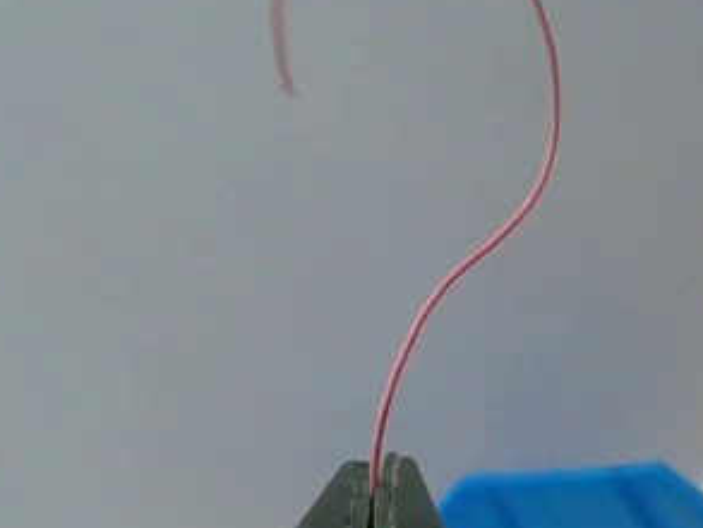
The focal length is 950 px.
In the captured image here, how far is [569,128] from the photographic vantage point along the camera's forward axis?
2.242ft

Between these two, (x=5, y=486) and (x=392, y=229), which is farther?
(x=5, y=486)

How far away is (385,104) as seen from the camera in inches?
27.48

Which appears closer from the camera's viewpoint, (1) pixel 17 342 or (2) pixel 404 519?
(2) pixel 404 519

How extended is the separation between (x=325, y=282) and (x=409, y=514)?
630 mm

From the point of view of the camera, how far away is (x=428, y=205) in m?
0.71

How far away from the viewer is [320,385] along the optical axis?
76.9cm

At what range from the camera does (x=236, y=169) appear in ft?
2.38

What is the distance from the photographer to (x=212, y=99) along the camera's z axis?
0.71 meters

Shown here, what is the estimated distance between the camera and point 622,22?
658 millimetres

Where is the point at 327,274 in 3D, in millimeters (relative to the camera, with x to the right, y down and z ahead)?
(-18, 9, 741)

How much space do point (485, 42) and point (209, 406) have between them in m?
0.36

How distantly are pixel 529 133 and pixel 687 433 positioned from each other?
0.889 ft

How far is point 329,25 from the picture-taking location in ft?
2.25

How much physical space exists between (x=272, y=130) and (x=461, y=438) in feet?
0.93

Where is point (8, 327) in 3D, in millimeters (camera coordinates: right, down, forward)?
(-279, 53, 791)

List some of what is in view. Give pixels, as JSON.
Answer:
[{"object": "single red wire", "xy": [555, 114]}]

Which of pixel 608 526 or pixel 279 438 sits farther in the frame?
pixel 279 438
